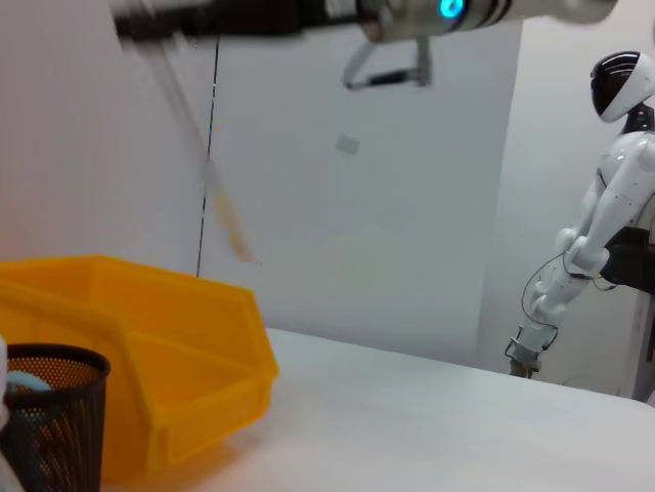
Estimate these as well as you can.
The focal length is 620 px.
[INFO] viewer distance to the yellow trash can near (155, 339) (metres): 0.547
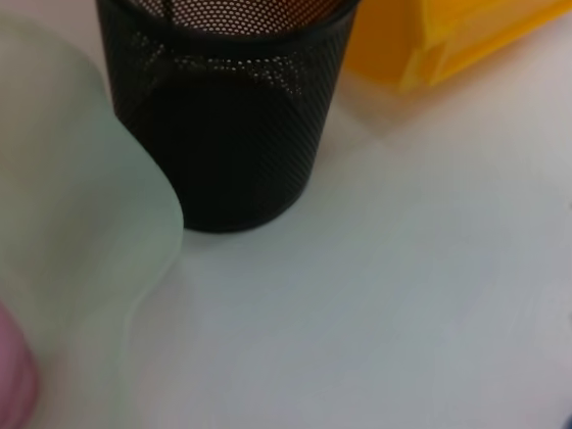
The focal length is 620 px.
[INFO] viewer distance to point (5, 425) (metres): 0.183
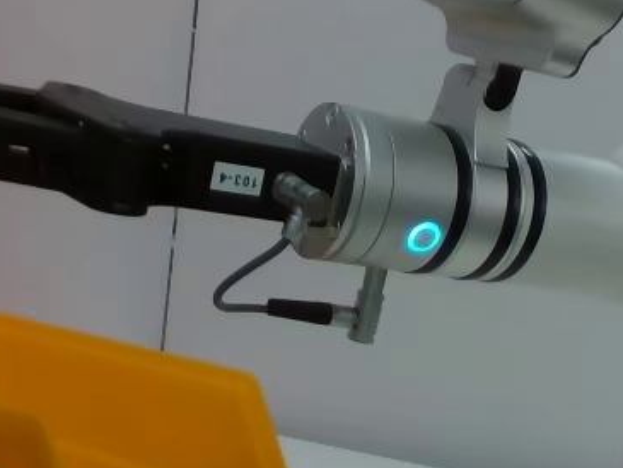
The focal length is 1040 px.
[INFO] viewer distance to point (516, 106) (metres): 0.818
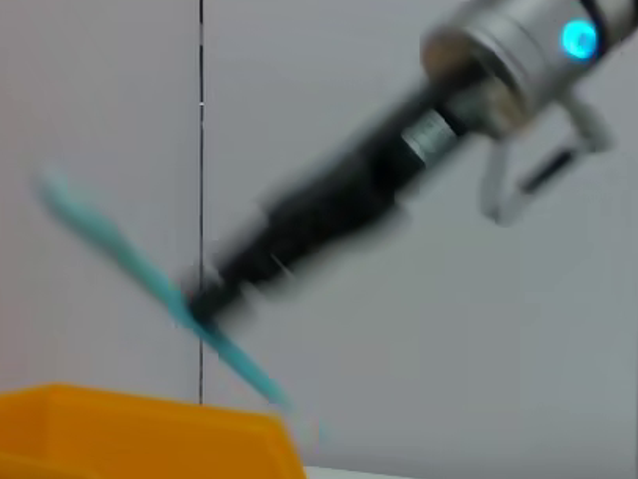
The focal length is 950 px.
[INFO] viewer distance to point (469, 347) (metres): 0.846
